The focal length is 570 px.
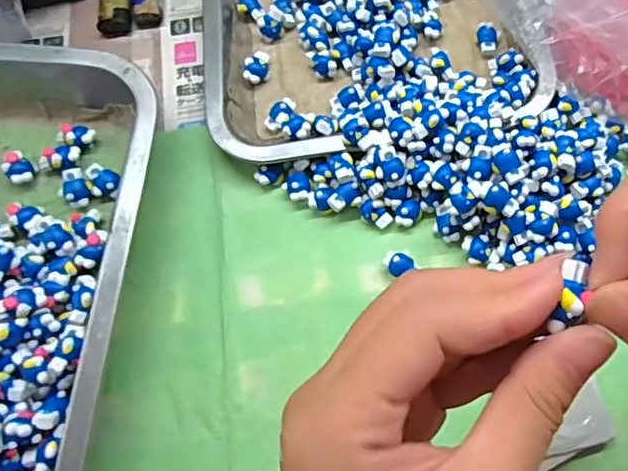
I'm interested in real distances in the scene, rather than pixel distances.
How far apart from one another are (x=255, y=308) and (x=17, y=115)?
0.19 meters

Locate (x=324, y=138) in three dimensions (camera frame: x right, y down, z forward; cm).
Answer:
(0.8, -5.7, 33.1)

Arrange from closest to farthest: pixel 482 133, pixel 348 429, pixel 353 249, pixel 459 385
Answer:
pixel 348 429 < pixel 459 385 < pixel 482 133 < pixel 353 249

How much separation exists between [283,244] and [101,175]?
0.11 metres

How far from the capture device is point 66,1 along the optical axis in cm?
41.9

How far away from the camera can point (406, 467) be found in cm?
14.2

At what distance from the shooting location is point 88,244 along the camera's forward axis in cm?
34.3

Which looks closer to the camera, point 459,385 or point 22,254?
point 459,385

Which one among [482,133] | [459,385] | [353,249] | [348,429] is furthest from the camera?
[353,249]

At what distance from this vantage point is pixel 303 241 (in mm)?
332

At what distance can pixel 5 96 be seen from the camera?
0.38m

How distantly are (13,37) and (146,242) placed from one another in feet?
0.55

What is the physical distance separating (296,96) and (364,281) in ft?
0.42

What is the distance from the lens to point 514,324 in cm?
14.1

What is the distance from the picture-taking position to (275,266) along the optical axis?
0.33m

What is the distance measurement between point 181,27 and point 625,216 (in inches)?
13.27

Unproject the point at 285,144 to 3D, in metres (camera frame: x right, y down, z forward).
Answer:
(-0.014, -0.053, 0.332)

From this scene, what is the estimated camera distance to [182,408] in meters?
0.32

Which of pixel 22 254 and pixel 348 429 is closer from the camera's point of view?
pixel 348 429

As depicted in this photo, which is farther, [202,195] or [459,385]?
[202,195]

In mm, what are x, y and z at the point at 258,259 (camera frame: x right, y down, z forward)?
(-28, 13, 333)

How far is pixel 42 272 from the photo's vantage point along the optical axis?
339 mm

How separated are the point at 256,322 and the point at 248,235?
0.166 feet
